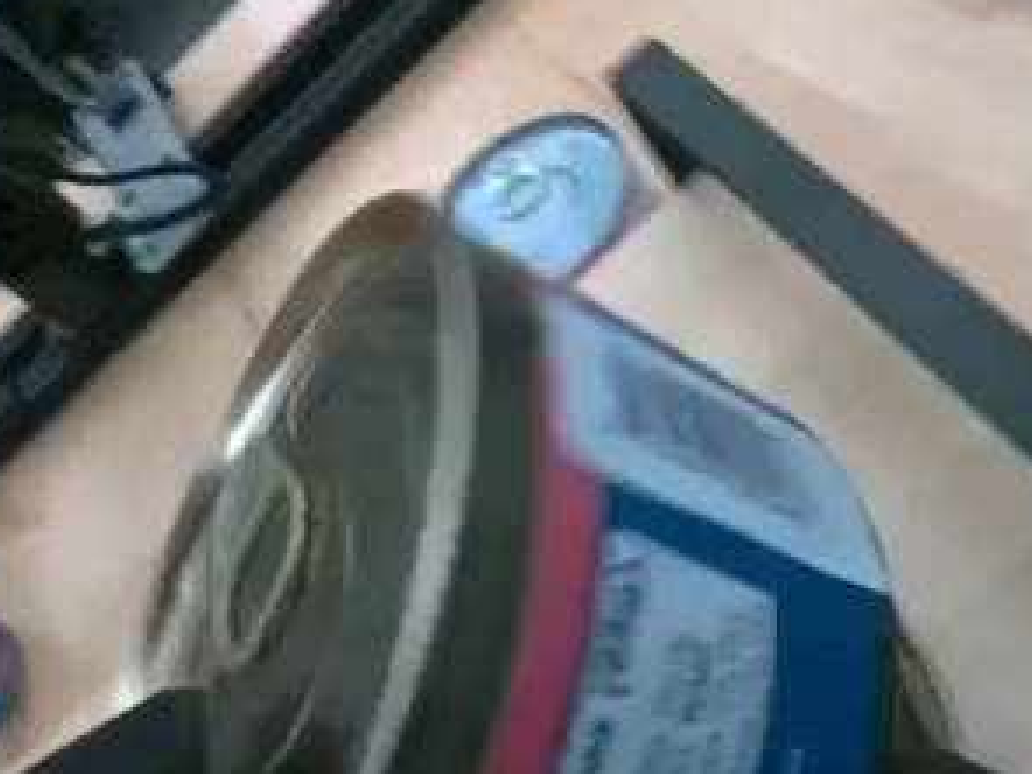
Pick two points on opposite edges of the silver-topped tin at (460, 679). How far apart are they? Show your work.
True span ~ 7.5 cm
Edge pixels: (144, 666), (885, 697)
Span in pixels = sqrt((885 - 144)**2 + (697 - 666)**2) = 742 px
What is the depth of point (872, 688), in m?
0.093
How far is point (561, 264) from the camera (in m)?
0.396
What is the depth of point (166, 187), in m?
0.591
